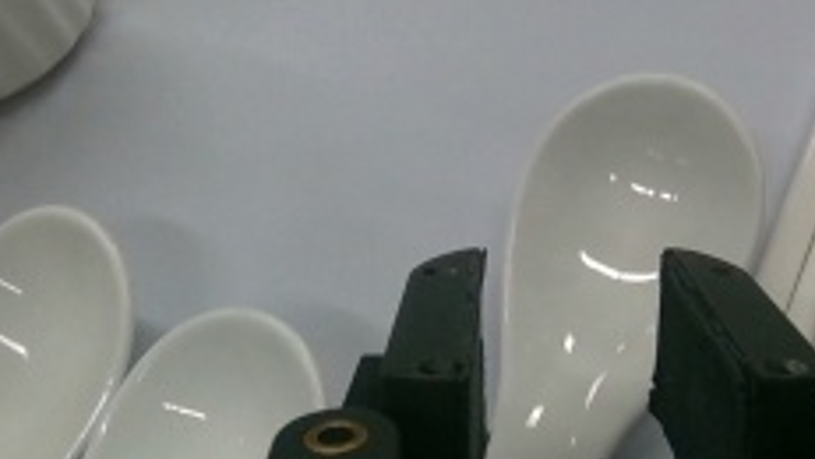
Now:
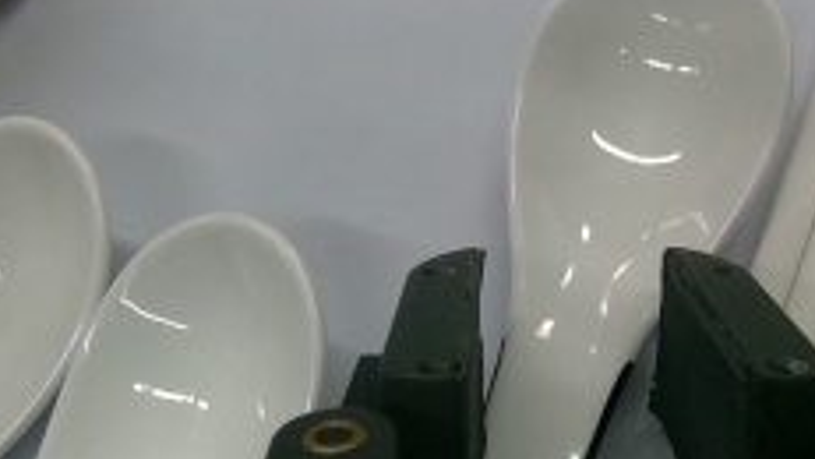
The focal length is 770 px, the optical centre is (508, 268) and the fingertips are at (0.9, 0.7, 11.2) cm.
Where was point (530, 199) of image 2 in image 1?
[523, 308]
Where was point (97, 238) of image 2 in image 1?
[122, 326]
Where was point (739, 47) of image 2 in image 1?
[714, 177]
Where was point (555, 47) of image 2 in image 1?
[551, 168]
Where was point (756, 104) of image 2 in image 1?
[728, 228]
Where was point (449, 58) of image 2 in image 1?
[452, 165]
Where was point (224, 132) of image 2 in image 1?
[241, 224]
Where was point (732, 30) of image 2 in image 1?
[707, 162]
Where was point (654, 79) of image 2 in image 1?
[638, 204]
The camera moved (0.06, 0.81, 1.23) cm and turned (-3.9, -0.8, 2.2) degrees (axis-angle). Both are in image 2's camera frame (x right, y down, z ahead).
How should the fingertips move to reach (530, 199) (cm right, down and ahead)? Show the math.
Match in image 1: (523, 308)
Lens distortion: small
With the camera's turn undone = (523, 308) rotated by (3.9, 0.8, -2.2) degrees = (534, 255)
Disparity in y = 255 - 199 = 56 px
Pixels from centre = 255 - 268 = -13 px
Depth = (focal length * move down - pixels from centre * move ahead) / disparity = (770 * 0.81 - (-13) * 1.23) / 56 = (623.7 - (-15.99)) / 56 = 639.69 / 56 = 11.4 cm
Right of the camera = (x - centre x) * depth / focal length = (530 - 508) * 11.4 / 770 = 0.3 cm
Down from the camera = (y - centre y) * depth / focal length = (199 - 268) * 11.4 / 770 = -1.0 cm
From the fingertips = (right, down, depth) - fingertips = (0.3, -1.0, 11.4) - (0.9, 0.7, 11.2) = (-0.6, -1.7, 0.2) cm
Would closing now pinch that exact spot? maybe
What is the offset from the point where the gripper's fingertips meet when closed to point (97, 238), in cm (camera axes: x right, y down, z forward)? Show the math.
Match in image 1: (122, 326)
Lens distortion: small
With the camera's turn undone = (122, 326) rotated by (3.9, 0.8, -2.2) degrees = (138, 288)
Disparity in y = 288 - 238 = 50 px
Pixels from centre = 288 - 268 = 20 px
Depth = (focal length * move down - pixels from centre * move ahead) / disparity = (770 * 0.81 - 20 * 1.23) / 50 = (623.7 - 24.6) / 50 = 599.1 / 50 = 12.0 cm
Right of the camera = (x - centre x) * depth / focal length = (97 - 508) * 12.0 / 770 = -6.4 cm
Down from the camera = (y - centre y) * depth / focal length = (238 - 268) * 12.0 / 770 = -0.5 cm
From the fingertips = (right, down, depth) - fingertips = (-6.4, -0.5, 12.0) - (0.9, 0.7, 11.2) = (-7.3, -1.2, 0.8) cm
Would closing now pinch that exact spot? no
